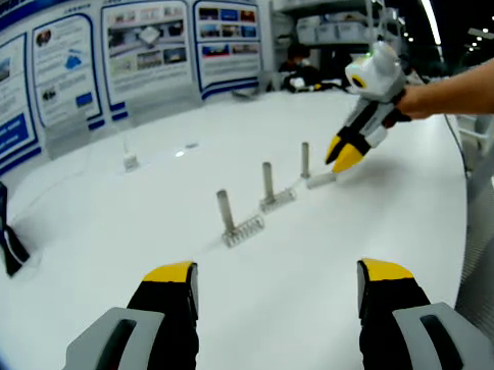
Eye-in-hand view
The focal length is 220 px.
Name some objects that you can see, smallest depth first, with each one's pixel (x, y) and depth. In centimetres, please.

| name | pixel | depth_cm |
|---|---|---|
| metal rod | [225, 208] | 22.6 |
| metal spring | [253, 225] | 25.3 |
| metal rod | [266, 166] | 27.5 |
| metal spring | [286, 196] | 30.8 |
| small white box | [131, 161] | 40.6 |
| white storage bin | [347, 32] | 207.7 |
| white storage bin | [326, 33] | 226.0 |
| white storage bin | [311, 20] | 238.8 |
| white storage bin | [307, 35] | 245.0 |

